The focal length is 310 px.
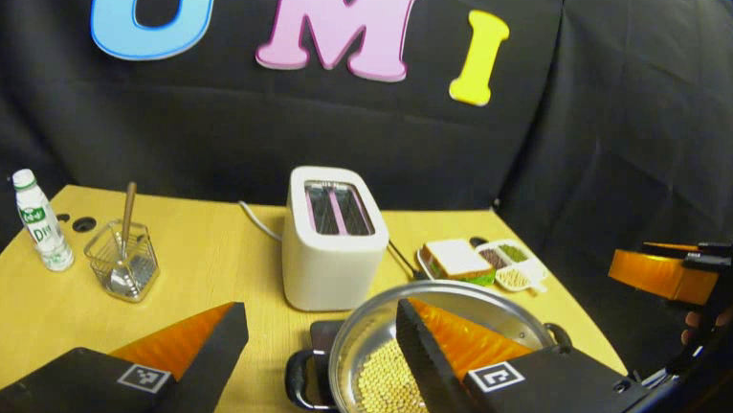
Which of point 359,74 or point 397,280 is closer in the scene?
point 397,280

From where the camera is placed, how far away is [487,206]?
3.392 feet

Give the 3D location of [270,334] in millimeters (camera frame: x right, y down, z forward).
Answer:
(-127, 213, 388)

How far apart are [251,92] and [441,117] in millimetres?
487

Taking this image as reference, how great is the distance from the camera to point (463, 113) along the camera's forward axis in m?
0.776

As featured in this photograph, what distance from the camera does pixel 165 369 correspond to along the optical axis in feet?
0.237

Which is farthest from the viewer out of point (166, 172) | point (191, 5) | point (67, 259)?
point (166, 172)

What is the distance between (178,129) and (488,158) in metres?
0.876

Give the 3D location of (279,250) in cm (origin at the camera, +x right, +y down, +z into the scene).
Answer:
(-16.1, 9.8, 56.0)

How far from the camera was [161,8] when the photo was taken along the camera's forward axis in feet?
1.301

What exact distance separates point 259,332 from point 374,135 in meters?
0.568

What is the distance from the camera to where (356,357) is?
0.992 ft

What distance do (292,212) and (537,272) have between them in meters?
0.511

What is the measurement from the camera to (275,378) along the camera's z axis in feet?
1.062

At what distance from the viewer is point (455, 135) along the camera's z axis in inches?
32.00

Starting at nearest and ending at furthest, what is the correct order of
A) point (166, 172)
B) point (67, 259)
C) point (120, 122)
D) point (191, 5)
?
point (67, 259), point (191, 5), point (120, 122), point (166, 172)

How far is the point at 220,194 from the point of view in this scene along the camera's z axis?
72.2 cm

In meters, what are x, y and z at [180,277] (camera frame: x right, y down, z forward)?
(-0.300, 0.145, 0.429)

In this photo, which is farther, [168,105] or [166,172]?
[166,172]

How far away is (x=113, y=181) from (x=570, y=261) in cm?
143.9

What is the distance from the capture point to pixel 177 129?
0.585 meters

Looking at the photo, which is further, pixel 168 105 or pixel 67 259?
pixel 168 105

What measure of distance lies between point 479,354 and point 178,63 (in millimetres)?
715
